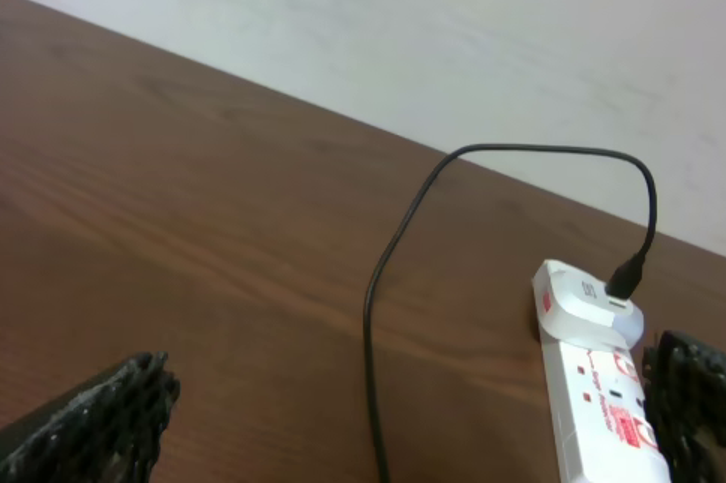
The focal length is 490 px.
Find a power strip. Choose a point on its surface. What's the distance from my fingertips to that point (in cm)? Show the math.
Where the fingertips would meet: pixel (392, 389), depth ≈ 9.5 cm
Power strip: pixel (588, 323), depth ≈ 33.0 cm
Forward = object depth - fingertip depth = 33.0 - 9.5 = 23.5 cm
Right of the fingertips ≈ 13.3 cm
Down from the fingertips ≈ 4.2 cm
Straight-line distance = √(forward² + right² + down²) = √(23.5² + 13.3² + 4.2²) = 27.3 cm
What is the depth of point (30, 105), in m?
0.422
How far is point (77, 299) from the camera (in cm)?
27.7
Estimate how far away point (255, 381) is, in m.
0.267
